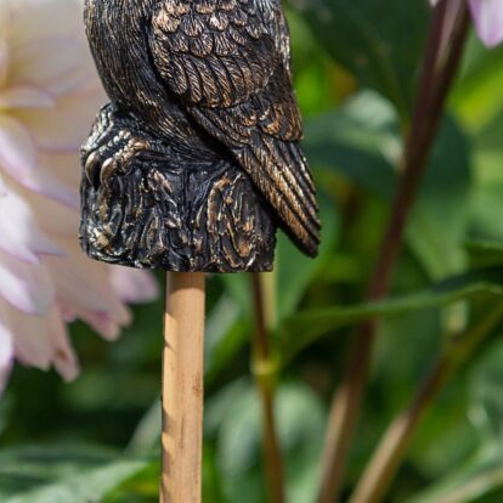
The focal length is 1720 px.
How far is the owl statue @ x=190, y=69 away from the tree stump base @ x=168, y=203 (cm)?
2.7
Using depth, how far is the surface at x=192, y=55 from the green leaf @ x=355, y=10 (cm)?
13.7
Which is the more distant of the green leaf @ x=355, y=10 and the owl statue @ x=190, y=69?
green leaf
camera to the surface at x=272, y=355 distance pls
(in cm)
44.2
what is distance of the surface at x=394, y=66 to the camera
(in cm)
46.2
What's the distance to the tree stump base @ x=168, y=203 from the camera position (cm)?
34.5
